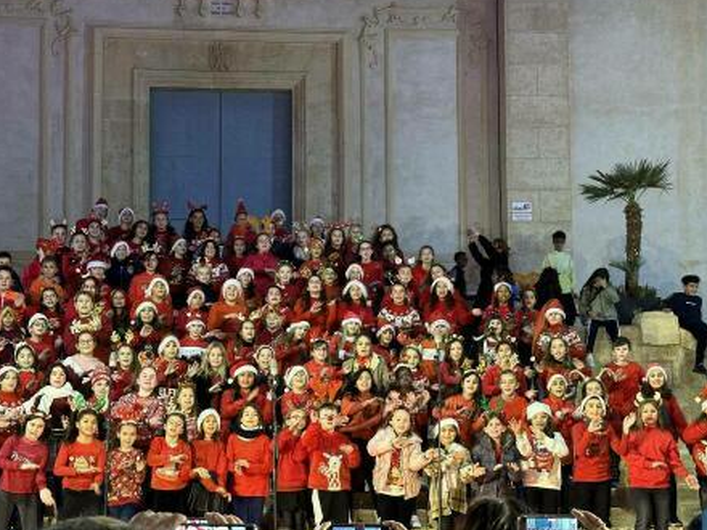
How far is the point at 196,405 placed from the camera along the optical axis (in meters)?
13.2

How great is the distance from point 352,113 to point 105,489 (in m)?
11.2

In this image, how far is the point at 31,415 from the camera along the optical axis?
472 inches

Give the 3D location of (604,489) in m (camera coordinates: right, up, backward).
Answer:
(2.38, -2.12, -12.48)

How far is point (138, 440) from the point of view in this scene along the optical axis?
12285mm

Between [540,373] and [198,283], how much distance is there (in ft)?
15.0

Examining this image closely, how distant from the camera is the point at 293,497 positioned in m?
12.5

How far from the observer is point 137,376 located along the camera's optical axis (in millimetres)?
13446

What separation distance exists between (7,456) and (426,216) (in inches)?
440

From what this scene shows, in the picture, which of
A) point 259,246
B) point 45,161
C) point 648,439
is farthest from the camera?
point 45,161

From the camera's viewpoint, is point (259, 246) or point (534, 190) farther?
point (534, 190)

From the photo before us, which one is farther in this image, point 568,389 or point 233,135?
point 233,135

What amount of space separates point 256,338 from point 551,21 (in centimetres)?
918

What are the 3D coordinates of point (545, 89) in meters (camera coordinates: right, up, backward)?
(3.12, 2.86, -21.56)

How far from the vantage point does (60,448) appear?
471 inches

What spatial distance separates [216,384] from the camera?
13.4 m

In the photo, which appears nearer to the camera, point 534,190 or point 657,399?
point 657,399

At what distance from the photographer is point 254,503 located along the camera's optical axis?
12.2 m

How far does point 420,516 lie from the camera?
43.7 feet

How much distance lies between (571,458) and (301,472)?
8.52 feet

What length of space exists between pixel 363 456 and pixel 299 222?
27.9ft

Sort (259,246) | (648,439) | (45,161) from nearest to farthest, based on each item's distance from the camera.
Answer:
1. (648,439)
2. (259,246)
3. (45,161)

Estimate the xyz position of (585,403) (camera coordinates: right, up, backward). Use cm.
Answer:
(221, -132, -1258)
